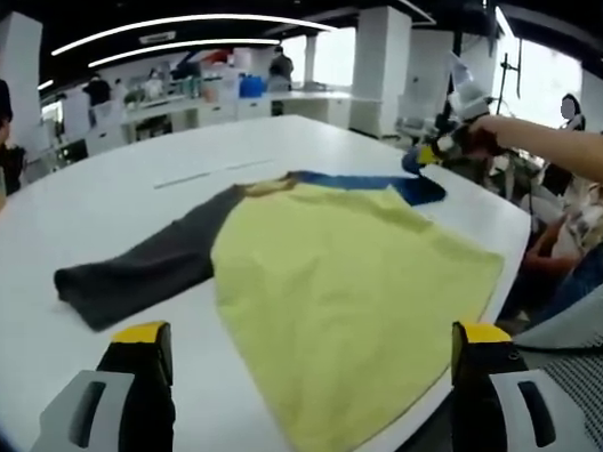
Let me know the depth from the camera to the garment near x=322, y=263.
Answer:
The camera is 0.297 meters from the garment near x=322, y=263.
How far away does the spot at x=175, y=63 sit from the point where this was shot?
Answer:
4.334 meters.
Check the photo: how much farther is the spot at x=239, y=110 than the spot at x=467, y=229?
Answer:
1.826 meters farther.
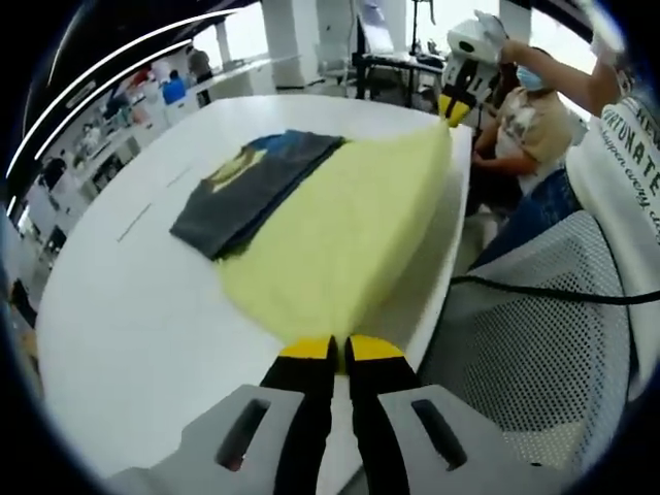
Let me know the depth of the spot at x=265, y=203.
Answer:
The camera is 0.297 meters from the spot at x=265, y=203.
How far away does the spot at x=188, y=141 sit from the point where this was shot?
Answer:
0.526 meters.
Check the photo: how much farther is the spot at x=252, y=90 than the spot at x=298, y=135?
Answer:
1.719 meters farther.
